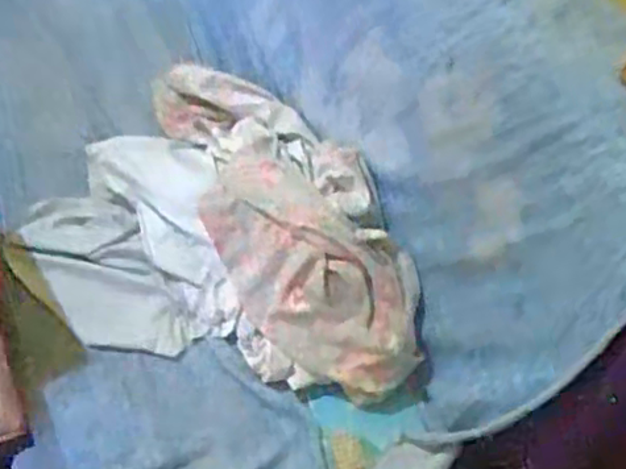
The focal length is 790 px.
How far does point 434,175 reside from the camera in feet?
3.407

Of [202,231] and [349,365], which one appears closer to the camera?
[349,365]

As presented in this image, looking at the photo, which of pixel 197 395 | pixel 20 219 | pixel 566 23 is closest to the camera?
pixel 566 23

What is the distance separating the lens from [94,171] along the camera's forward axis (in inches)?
52.83

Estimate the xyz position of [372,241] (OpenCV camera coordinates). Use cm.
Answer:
(8.4, 1.0, 111.8)

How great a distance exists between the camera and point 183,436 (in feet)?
3.491

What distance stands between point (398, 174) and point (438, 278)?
6.02 inches

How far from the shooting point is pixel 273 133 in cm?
125.4

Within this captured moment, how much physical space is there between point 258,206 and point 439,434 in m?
0.402

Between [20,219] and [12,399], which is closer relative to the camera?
[12,399]

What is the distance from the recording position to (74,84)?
1.581 meters

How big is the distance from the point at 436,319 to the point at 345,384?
0.155 metres

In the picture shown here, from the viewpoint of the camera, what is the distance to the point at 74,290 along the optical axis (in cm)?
121.4

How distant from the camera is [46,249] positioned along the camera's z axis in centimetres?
126.3

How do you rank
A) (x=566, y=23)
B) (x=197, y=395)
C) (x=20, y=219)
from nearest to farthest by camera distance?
(x=566, y=23) < (x=197, y=395) < (x=20, y=219)

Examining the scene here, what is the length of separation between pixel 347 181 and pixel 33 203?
0.534 meters

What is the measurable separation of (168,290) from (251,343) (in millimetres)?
164

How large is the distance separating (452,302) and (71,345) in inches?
21.77

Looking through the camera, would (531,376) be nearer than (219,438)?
Yes

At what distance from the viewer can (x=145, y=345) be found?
1161 millimetres

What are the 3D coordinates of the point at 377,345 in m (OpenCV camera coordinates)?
(0.088, 0.153, 1.085)

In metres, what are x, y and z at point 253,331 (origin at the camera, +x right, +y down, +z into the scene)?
(-0.084, 0.138, 1.131)

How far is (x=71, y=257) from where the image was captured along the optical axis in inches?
48.92
